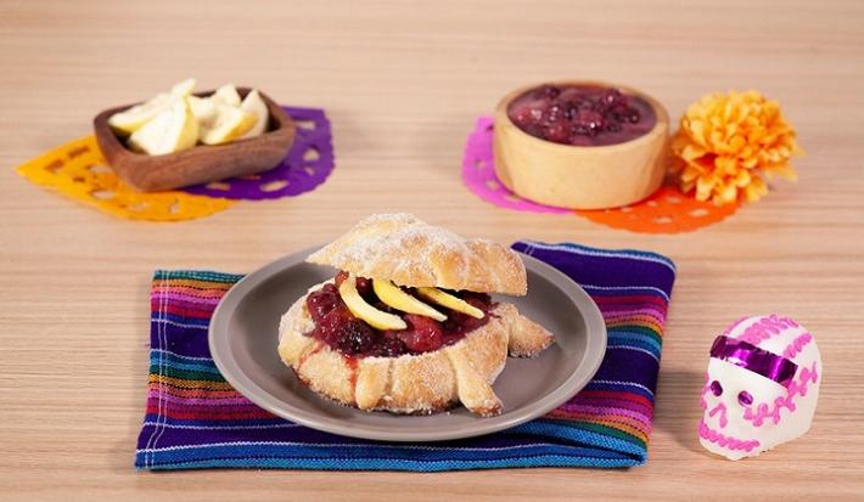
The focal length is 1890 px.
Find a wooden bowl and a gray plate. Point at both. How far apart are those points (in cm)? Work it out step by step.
Wooden bowl: pixel (197, 156), depth: about 123.9 cm
Gray plate: pixel (304, 407), depth: about 95.8 cm
Gap across the image: about 16.8 cm
Depth gap = 123.9 - 95.8 = 28.1 cm
Straight-line distance = sqrt(gap across the image^2 + depth gap^2) = sqrt(16.8^2 + 28.1^2) = 32.7 cm
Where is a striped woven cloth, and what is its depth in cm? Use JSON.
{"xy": [281, 443], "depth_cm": 95.4}
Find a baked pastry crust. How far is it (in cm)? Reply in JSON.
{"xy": [413, 372], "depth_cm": 95.7}
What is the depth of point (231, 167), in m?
1.262
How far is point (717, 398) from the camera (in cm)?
94.0
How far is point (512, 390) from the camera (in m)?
0.990
